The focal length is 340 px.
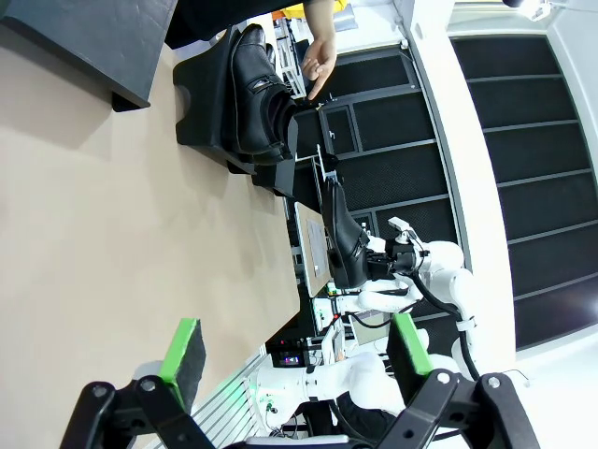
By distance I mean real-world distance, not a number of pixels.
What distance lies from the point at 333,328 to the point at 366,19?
477.7 cm

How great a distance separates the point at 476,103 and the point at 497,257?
2.156 metres

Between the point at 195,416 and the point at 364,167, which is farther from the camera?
the point at 364,167

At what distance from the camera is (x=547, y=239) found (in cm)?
380.6

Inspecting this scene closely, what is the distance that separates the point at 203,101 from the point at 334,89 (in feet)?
16.382

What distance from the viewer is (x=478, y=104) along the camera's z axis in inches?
160.83

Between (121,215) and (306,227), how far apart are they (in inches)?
75.92

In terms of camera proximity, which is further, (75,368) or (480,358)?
(480,358)

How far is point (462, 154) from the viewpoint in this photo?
4.103 metres

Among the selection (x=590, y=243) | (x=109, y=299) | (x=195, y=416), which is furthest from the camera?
(x=590, y=243)

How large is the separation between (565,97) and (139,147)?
5.722m

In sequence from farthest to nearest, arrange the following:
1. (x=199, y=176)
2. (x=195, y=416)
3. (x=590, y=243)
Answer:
(x=590, y=243), (x=195, y=416), (x=199, y=176)

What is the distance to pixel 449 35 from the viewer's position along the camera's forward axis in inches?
163.38

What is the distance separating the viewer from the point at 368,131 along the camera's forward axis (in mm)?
4894

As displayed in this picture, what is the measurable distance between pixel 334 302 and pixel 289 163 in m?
1.493

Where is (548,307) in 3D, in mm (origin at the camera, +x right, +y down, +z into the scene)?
(3501, 1086, 3756)

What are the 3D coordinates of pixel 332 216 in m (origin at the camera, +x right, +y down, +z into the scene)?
(0.077, -0.030, 0.770)

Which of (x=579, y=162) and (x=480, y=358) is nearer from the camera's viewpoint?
(x=480, y=358)

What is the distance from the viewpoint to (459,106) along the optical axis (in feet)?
13.531

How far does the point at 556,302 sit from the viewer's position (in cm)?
372.4

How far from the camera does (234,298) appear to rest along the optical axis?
652 mm

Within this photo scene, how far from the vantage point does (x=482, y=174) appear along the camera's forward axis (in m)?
4.034

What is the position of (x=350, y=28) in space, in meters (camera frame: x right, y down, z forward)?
(0.832, -3.182, 4.678)
